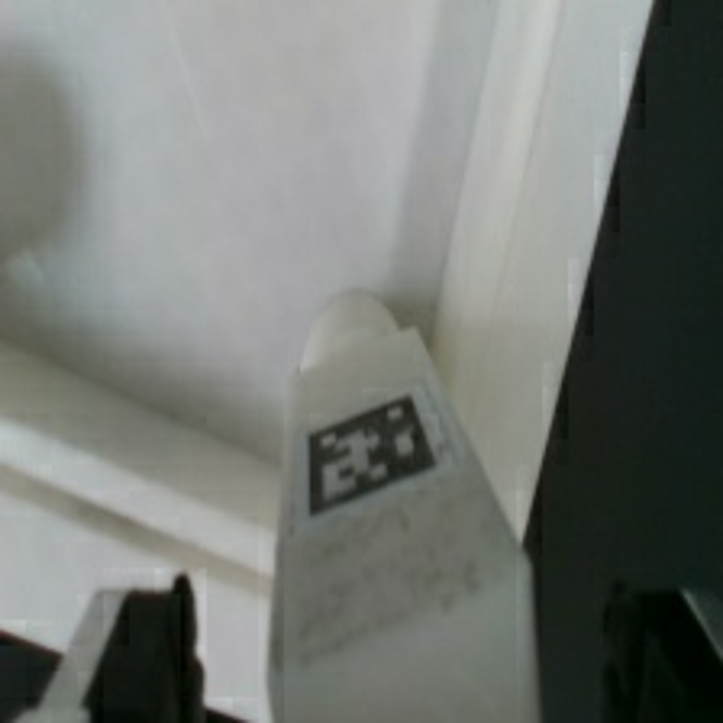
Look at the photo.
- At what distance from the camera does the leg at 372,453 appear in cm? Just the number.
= 8.6
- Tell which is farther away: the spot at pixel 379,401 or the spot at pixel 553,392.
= spot at pixel 553,392
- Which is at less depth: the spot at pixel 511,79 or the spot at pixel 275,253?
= spot at pixel 511,79
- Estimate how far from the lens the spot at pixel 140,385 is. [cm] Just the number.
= 14.3
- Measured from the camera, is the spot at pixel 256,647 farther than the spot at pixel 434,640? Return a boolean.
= true
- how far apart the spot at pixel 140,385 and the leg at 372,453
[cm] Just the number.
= 8.6
